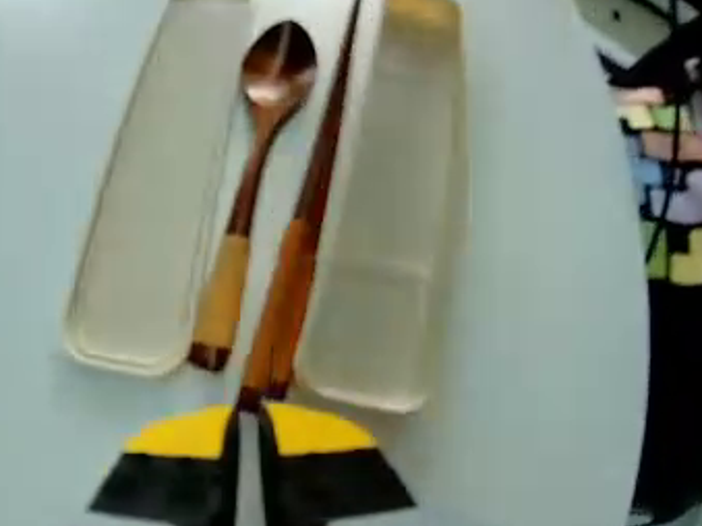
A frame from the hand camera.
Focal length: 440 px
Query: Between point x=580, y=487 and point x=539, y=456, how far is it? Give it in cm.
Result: ~3.5 cm
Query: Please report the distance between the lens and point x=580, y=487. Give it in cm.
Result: I'd estimate 16.9 cm.
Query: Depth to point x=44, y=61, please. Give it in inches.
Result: I'd say 7.6 in.
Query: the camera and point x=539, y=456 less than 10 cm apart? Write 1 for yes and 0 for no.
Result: 0
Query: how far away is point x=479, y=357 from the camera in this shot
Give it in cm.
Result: Around 18.2 cm.
